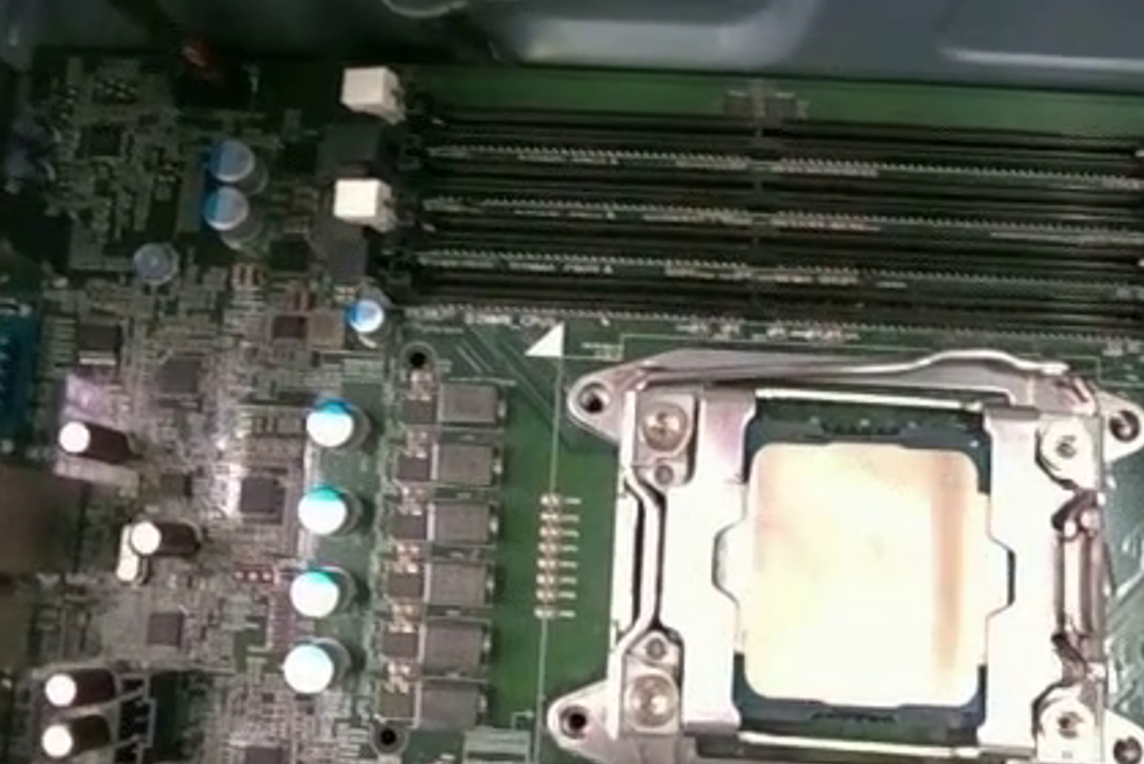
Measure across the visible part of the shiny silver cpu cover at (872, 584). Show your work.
True size ≈ 8.5 cm
Opposite edges: (614, 584), (1112, 584)
Size in pixels = 1112 - 614 = 498 px
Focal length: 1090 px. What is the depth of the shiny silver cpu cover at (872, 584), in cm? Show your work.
Depth = focal length × true size / size in pixels = 1090 × 8.5 / 498 = 18.6 cm
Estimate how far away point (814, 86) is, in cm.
20.1
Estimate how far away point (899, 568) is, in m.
0.181
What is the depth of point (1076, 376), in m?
0.189
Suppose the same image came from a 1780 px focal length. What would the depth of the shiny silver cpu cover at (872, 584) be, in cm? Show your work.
Depth = focal length × true size / size in pixels = 1780 × 8.5 / 498 = 30.4 cm
